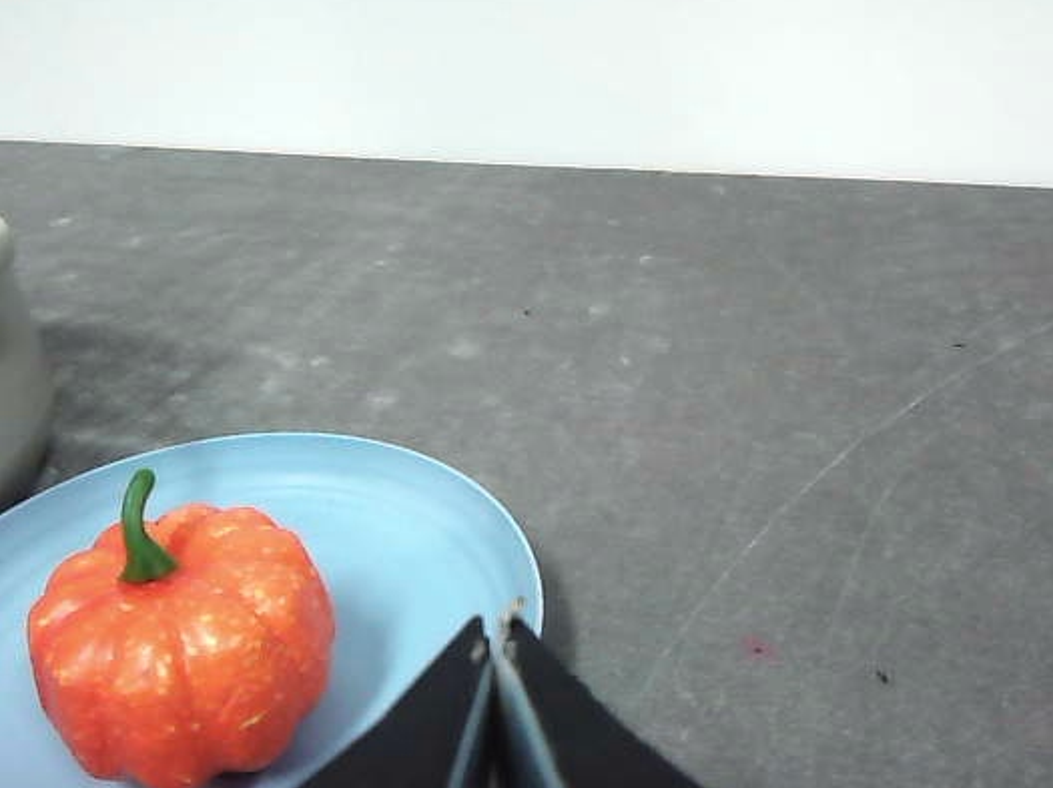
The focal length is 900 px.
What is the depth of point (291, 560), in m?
0.248
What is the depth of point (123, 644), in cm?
22.4
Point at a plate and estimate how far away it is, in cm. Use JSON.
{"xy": [378, 528], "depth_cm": 34.0}
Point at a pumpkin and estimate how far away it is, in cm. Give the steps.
Location: (185, 642)
Edges: (152, 522), (217, 775)
Apparent size = sqrt((217 - 152)^2 + (775 - 522)^2) = 261 px
Actual size: about 7.2 cm
Distance from the camera = focal length * actual size / apparent size = 900 * 7.2 / 261 = 24.8 cm
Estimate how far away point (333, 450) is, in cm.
35.7
